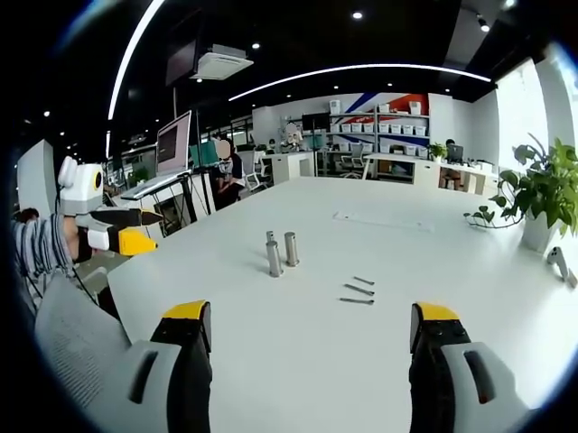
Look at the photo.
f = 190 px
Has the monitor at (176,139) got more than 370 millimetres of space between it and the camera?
yes
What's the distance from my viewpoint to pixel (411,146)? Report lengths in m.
It's about 4.178 metres away.
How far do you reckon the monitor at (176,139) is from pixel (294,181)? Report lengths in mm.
Approximately 694 millimetres.
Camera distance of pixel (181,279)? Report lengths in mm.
Around 325 millimetres.
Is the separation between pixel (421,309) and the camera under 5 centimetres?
no
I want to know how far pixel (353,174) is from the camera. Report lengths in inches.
Pixel (353,174) sits about 186.9 inches away.
